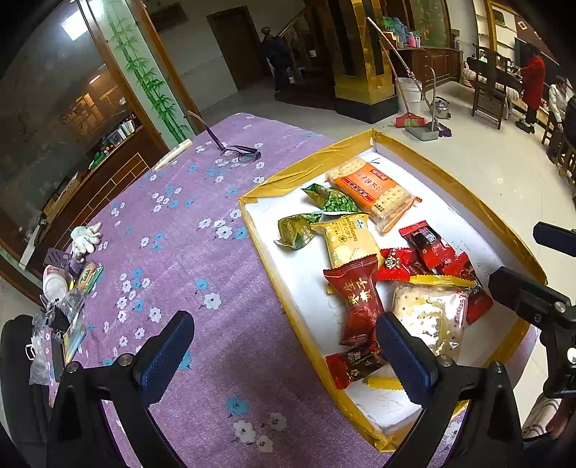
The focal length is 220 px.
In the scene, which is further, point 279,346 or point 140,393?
point 279,346

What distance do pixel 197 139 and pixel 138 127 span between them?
651 millimetres

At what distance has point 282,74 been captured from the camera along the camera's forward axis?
243.1 centimetres

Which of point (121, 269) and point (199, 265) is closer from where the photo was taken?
point (199, 265)

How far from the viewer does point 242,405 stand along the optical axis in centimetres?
17.6

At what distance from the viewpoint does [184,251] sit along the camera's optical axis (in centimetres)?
31.8

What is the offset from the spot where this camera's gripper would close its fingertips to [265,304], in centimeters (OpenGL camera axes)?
(-2.0, -2.6, -10.5)

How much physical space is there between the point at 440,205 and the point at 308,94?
2815mm

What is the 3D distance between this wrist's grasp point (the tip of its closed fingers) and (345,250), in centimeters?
10.2

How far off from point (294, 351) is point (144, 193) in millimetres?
528

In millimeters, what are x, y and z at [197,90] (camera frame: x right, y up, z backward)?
(-1686, 3071, -3247)

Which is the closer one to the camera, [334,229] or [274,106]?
[334,229]

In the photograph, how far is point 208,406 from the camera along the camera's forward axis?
0.594ft

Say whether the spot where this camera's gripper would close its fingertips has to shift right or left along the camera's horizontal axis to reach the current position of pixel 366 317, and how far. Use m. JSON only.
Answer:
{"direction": "right", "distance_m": 0.067}

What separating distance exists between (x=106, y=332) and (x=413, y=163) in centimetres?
54.8

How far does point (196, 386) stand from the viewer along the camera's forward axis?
7.76 inches

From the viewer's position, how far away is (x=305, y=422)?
0.505 feet

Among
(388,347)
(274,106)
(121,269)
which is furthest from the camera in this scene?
(274,106)

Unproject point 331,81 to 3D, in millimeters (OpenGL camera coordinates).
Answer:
(549, 1944, -2008)

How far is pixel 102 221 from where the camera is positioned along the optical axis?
19.00 inches

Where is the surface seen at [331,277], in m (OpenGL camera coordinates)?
(0.041, -0.026, -0.191)

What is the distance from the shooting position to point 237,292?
10.00 inches

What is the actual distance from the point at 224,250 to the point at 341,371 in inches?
8.42

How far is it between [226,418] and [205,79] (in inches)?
190.81

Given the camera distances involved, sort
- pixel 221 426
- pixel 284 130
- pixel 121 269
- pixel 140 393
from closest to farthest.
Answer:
pixel 140 393, pixel 221 426, pixel 121 269, pixel 284 130

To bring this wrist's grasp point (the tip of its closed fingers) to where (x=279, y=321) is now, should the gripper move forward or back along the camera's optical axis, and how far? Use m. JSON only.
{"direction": "forward", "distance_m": 0.090}

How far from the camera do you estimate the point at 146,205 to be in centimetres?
45.2
